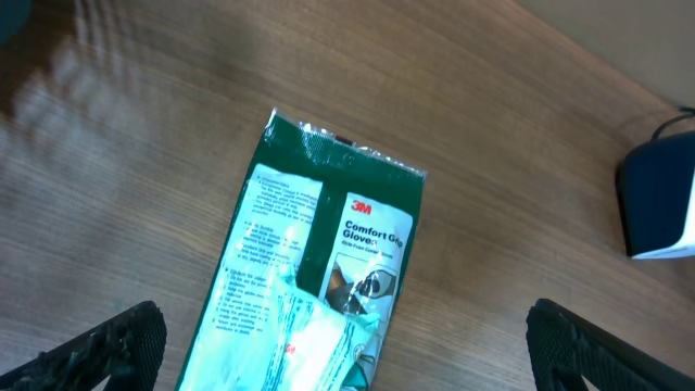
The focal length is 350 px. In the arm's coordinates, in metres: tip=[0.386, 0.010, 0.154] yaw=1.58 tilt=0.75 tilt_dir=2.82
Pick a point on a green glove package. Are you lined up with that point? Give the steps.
Green glove package: at (327, 212)
Going straight down, the gripper lands at: (283, 299)
Error right in the picture ≈ 0.030 m
Error up in the picture ≈ 0.063 m
Picture right, in the arm's axes = (cos(yaw), sin(yaw)) = (cos(1.58), sin(1.58)) = (-0.009, 1.000)
Picture up, in the arm's axes = (-sin(yaw), cos(yaw)) = (-1.000, -0.009)
Move = error right · picture right + error up · picture up = 0.030 · (-0.009, 1.000) + 0.063 · (-1.000, -0.009) = (-0.063, 0.029) m
Target = tip + move = (0.386, 0.010) + (-0.063, 0.029) = (0.323, 0.039) m
Length of the move = √((-0.063)² + 0.029²) = 0.069 m
Lined up (within 0.02 m)? 0.069 ≥ 0.02, so no
